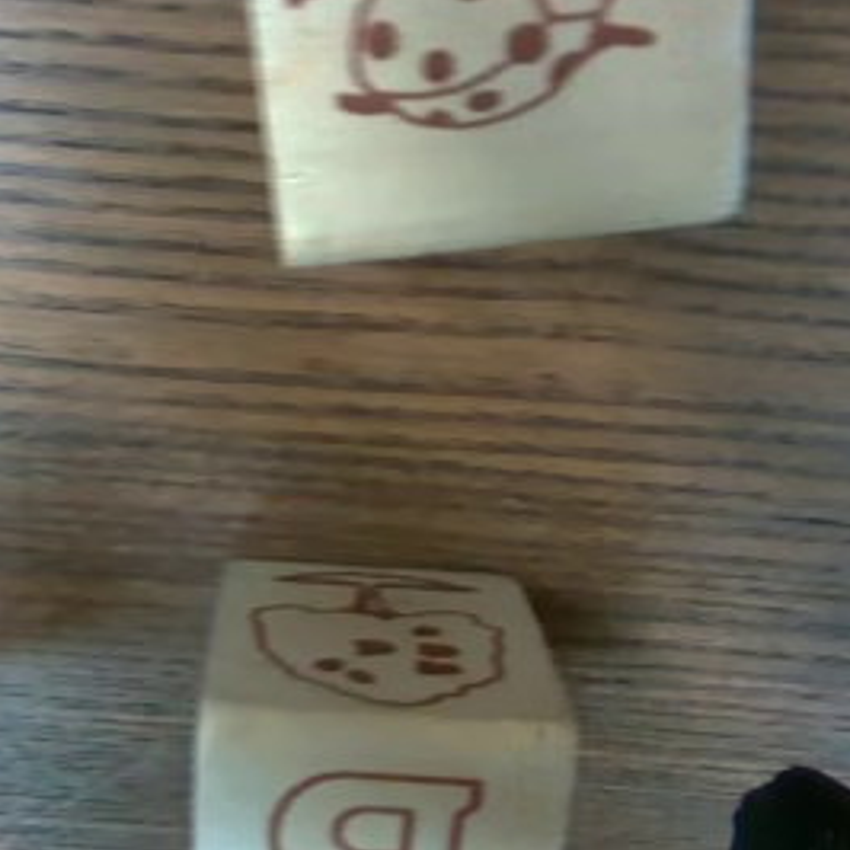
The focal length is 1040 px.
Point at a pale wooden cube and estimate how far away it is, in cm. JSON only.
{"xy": [385, 717], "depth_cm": 8.0}
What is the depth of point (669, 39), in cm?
6.3
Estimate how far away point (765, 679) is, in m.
0.112
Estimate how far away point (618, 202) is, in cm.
6.7
